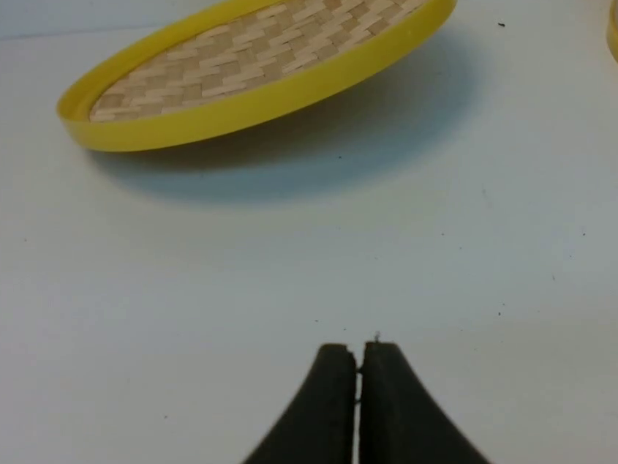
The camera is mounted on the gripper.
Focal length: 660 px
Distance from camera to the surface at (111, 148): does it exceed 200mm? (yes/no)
Yes.
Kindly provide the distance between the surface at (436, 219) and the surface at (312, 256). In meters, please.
0.068m.
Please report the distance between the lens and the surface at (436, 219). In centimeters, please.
34.3cm.
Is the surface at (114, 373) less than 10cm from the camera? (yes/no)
No.
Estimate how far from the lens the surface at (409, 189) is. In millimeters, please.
364mm.
